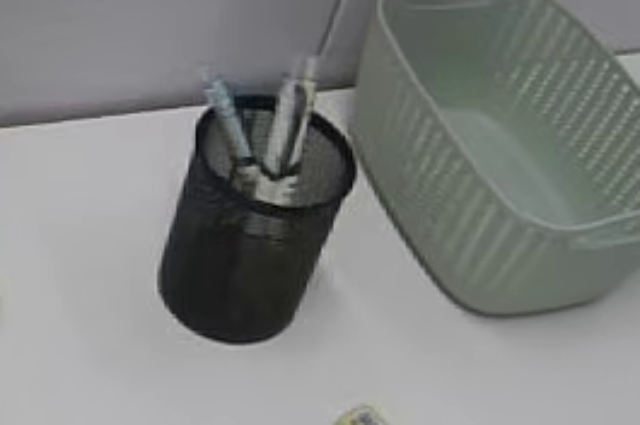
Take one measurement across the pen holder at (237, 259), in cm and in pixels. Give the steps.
Real size ~ 7.3 cm
Edge pixels: (176, 204), (321, 242)
Apparent size = sqrt((321 - 176)**2 + (242 - 204)**2) = 150 px
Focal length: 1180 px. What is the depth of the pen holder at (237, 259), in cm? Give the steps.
Distance from the camera = focal length * real size / apparent size = 1180 * 7.3 / 150 = 57.4 cm
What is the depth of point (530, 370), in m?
0.662
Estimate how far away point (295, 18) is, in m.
0.727
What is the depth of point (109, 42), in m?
0.672
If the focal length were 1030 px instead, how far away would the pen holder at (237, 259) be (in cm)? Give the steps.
Distance from the camera = focal length * real size / apparent size = 1030 * 7.3 / 150 = 50.1 cm
